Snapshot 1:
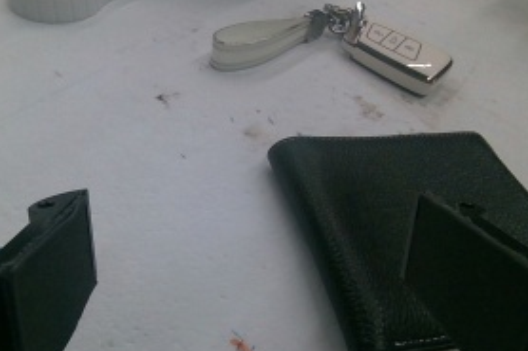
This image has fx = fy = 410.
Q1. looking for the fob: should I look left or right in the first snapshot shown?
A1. Right

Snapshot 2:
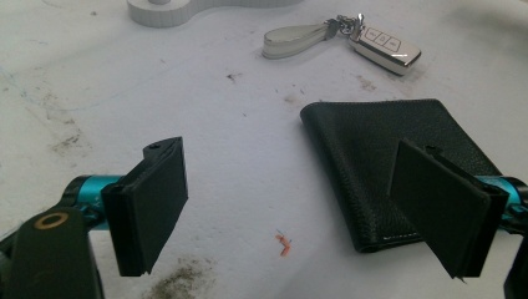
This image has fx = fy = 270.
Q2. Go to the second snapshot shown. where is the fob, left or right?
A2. Right

